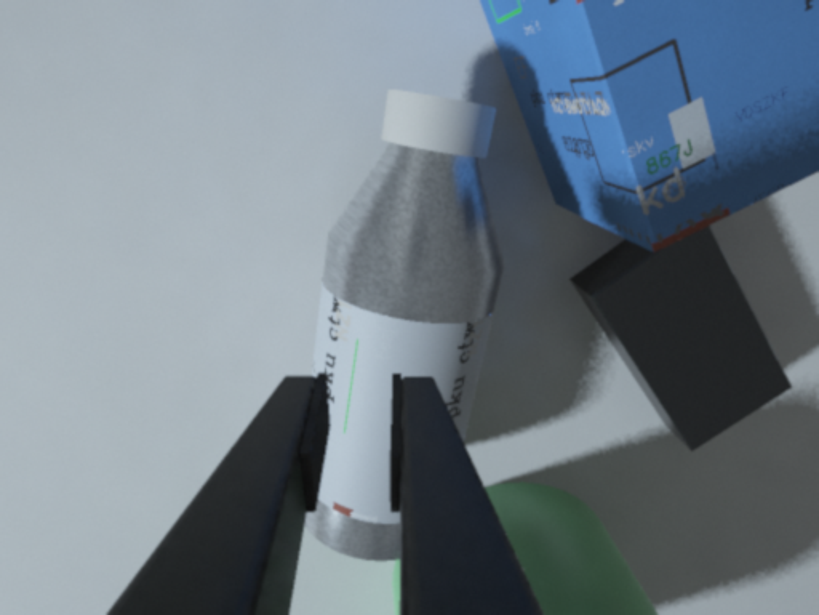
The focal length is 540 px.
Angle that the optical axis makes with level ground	68 deg
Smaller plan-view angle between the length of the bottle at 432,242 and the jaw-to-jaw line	81 deg
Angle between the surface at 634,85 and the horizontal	0 deg
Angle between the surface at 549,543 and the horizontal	89 deg
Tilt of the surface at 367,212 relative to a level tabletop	59 deg
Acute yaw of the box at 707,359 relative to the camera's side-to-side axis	53 deg
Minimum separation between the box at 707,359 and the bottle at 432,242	1.4 inches
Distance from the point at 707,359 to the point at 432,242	4.8 inches
